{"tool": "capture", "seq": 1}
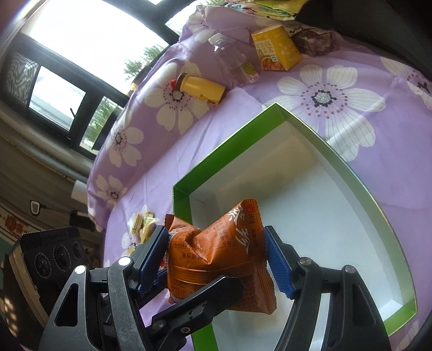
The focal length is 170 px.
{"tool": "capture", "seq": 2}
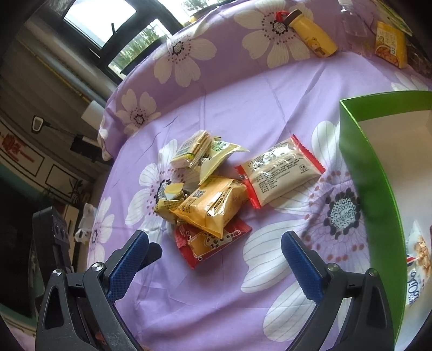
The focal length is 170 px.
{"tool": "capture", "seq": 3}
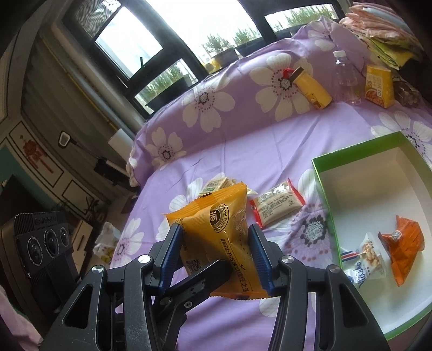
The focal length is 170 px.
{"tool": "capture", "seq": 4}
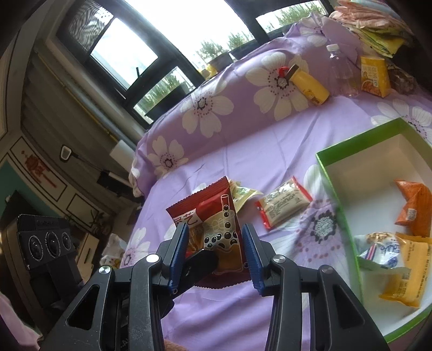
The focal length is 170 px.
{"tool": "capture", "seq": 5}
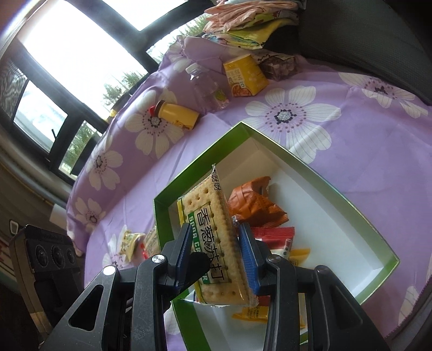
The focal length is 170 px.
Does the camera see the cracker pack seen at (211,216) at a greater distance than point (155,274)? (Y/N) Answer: Y
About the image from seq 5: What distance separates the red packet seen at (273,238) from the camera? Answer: 6.0 inches
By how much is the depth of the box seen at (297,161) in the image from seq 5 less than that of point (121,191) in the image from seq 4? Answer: 47.6 inches
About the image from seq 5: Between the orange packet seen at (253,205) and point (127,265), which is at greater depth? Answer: point (127,265)
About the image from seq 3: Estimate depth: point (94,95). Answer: 37.7 inches
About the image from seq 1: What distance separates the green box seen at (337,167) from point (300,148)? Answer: 3.8 inches
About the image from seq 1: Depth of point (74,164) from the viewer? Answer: 43.2 inches
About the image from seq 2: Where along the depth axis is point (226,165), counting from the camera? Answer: 9.8 inches
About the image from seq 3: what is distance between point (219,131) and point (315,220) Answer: 18.6 inches
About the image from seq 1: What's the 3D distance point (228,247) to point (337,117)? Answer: 9.9 inches
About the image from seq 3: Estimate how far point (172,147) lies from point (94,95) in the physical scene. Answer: 39.7 inches
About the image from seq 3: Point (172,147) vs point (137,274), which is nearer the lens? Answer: point (137,274)
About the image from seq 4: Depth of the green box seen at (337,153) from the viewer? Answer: 8.1 inches
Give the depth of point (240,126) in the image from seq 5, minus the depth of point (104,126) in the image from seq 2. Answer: -13.0 inches
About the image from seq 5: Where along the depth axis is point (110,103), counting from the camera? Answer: 39.8 inches
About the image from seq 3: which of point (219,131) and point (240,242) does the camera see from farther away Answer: point (219,131)
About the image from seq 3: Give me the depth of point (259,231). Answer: 4.0 inches
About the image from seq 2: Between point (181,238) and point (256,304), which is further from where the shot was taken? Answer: point (181,238)
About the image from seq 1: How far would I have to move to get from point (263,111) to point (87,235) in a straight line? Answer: 105.3 inches
